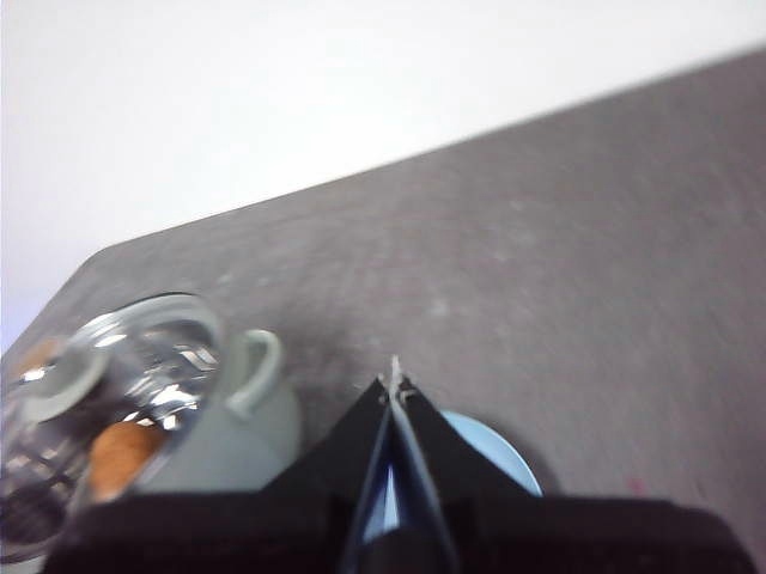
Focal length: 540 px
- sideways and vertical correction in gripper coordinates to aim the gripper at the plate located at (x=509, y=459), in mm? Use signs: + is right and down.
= (81, 174)
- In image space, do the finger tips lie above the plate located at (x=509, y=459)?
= yes
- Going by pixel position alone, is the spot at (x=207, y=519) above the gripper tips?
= no
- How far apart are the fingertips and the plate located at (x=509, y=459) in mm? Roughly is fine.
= 269
